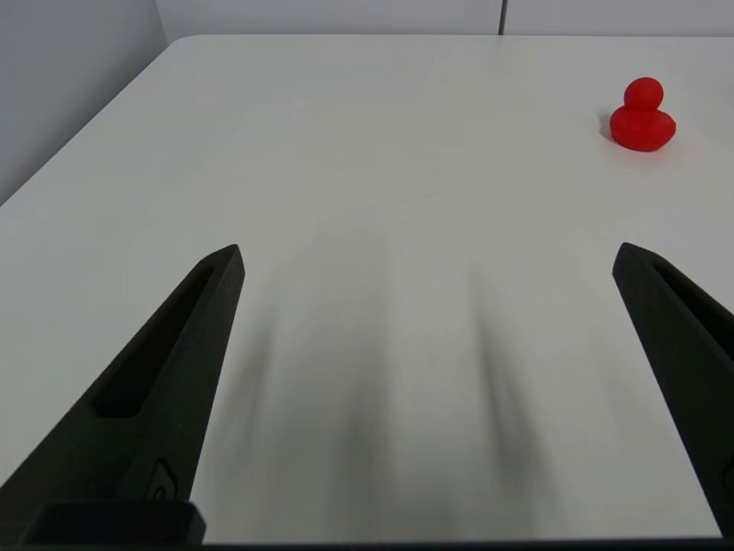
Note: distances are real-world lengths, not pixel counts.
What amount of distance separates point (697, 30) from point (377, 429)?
0.624 m

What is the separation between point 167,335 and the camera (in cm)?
9.6

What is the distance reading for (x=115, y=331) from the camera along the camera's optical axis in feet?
0.813

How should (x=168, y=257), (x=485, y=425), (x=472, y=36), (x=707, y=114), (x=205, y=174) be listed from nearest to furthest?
1. (x=485, y=425)
2. (x=168, y=257)
3. (x=205, y=174)
4. (x=707, y=114)
5. (x=472, y=36)

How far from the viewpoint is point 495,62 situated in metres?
0.503

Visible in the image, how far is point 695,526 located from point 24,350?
292 mm

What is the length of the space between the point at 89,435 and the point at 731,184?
1.284 ft

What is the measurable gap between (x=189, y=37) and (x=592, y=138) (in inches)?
18.64

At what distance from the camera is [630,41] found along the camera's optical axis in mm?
542

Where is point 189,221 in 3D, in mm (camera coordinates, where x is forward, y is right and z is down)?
(315, -110, -33)

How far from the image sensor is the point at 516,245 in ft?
0.926

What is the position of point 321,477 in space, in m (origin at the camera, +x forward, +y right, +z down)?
(0.186, -0.017, 0.076)

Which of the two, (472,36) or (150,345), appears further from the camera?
(472,36)

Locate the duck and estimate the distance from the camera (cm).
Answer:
(641, 119), 34.7 cm

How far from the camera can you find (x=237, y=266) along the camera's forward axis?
12.4 cm

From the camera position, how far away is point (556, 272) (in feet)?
0.865

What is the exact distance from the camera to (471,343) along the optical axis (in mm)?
230

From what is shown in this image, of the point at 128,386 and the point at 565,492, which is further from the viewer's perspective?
the point at 565,492
